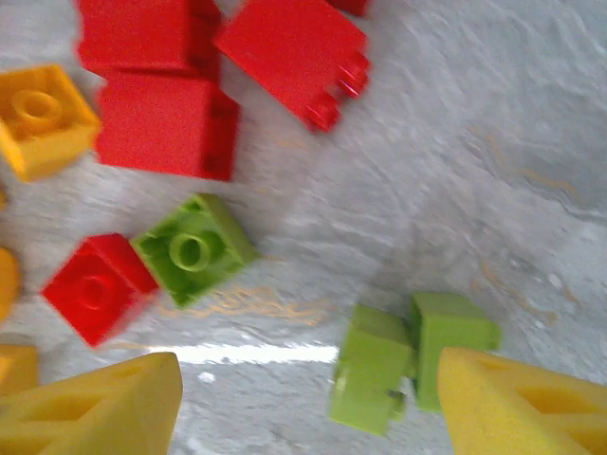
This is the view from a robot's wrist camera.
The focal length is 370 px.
> Which way, left or right, should the lime green lego at (199, 245) be dragged across the image to reach the red block at (104, 286)?
left
> Is the red lego at (167, 123) more than 6 centimeters from the gripper's fingertips in a straight line?
yep
> Up or down in the image: which way must the red block at (104, 286) move to reach the red lego at (167, 123)?
up
